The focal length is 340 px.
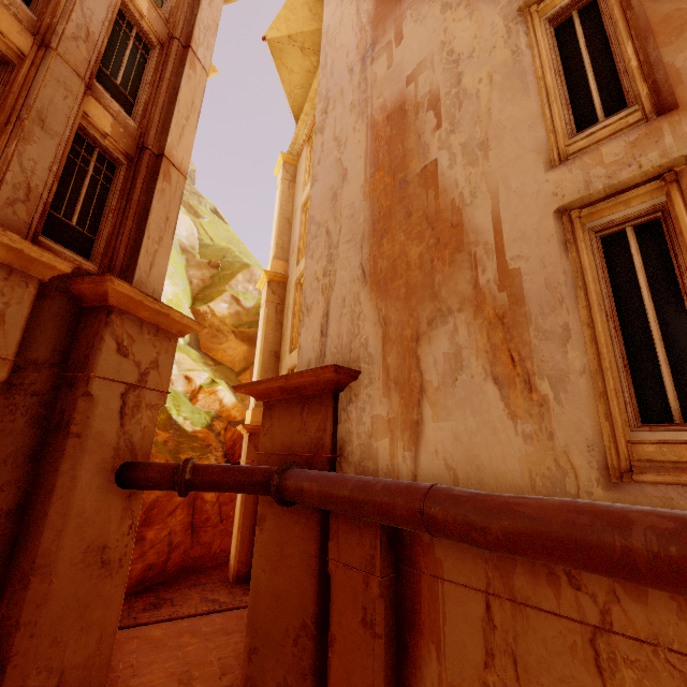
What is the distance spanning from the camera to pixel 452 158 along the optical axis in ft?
19.0

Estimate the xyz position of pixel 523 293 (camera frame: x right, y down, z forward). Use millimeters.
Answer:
(2306, -640, 4406)

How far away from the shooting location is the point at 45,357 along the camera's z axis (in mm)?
6051

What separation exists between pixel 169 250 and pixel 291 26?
10942mm

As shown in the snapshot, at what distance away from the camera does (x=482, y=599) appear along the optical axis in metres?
3.87

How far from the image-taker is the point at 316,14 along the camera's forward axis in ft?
41.3

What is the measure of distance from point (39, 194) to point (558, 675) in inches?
379

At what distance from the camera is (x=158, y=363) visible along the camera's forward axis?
7703 mm

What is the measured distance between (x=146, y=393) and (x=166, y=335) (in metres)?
1.41

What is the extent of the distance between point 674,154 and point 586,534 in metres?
3.94

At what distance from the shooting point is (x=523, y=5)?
5.52m

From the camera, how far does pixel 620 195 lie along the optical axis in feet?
13.2

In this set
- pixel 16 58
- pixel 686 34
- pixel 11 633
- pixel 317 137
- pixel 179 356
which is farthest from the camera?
pixel 179 356

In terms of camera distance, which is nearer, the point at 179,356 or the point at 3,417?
the point at 3,417

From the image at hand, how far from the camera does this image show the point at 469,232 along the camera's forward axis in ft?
17.1

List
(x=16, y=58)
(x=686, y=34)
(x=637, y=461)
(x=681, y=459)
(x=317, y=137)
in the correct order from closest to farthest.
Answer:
1. (x=681, y=459)
2. (x=637, y=461)
3. (x=686, y=34)
4. (x=16, y=58)
5. (x=317, y=137)

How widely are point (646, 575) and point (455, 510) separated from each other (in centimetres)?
141

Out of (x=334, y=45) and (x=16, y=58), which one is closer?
(x=16, y=58)

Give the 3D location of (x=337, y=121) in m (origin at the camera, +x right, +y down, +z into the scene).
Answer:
(-0.15, -5.73, 8.88)

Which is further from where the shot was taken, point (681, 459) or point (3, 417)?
point (3, 417)

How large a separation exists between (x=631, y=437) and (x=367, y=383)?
3.54 metres

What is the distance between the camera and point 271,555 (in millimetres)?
6535

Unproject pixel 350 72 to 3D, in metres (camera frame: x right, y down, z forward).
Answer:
(0.18, -7.10, 9.00)
